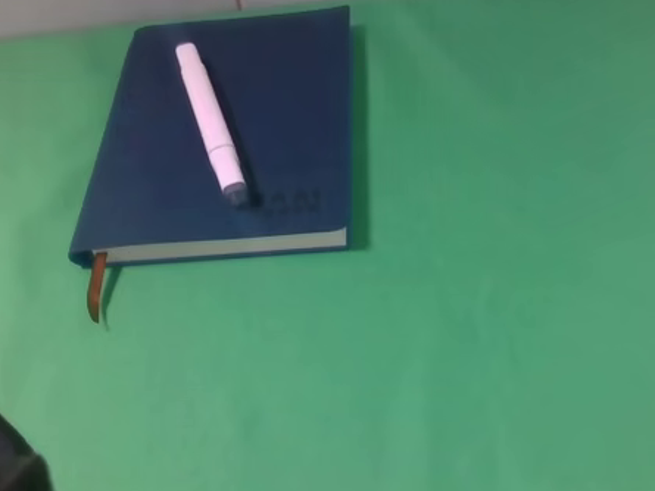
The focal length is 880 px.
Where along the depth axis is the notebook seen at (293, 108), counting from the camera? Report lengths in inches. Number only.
22.1
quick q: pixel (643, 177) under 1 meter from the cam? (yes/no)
yes
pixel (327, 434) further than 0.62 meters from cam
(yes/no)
no
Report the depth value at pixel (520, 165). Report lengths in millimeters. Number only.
522
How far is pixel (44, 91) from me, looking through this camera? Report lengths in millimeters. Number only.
642
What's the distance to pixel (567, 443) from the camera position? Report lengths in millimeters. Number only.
394
